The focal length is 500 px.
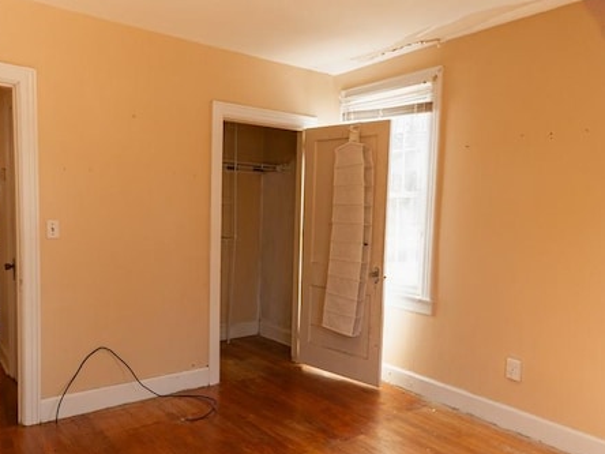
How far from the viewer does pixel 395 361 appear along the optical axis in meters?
3.89

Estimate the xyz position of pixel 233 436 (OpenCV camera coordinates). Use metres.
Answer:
(-0.41, 1.26, 2.92)

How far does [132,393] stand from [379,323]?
1.83 metres

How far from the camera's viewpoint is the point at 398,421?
3207 mm

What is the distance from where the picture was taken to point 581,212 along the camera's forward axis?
2.89 metres

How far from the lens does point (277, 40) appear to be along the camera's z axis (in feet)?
11.6

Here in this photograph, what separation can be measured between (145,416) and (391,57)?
3.14 m

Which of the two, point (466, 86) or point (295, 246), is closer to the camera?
point (466, 86)

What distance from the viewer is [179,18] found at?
124 inches

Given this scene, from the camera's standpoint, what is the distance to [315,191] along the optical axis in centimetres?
415

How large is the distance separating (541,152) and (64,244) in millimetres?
2950

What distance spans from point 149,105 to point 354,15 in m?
1.45

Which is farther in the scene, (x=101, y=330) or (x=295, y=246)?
(x=295, y=246)

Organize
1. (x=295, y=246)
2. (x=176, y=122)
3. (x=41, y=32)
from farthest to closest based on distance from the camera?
(x=295, y=246)
(x=176, y=122)
(x=41, y=32)

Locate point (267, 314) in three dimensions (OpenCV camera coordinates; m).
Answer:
(-0.37, 0.92, 5.19)

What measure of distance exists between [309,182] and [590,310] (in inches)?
87.3

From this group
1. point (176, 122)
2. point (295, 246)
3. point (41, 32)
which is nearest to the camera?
point (41, 32)

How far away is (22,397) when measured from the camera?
2.94 meters

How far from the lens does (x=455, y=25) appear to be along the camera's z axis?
10.7 feet

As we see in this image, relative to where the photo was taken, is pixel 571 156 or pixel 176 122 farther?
pixel 176 122

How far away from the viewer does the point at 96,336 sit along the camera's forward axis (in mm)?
3199

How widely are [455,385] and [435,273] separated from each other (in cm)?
78

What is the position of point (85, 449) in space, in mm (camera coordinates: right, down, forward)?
(-1221, 1247, 2682)
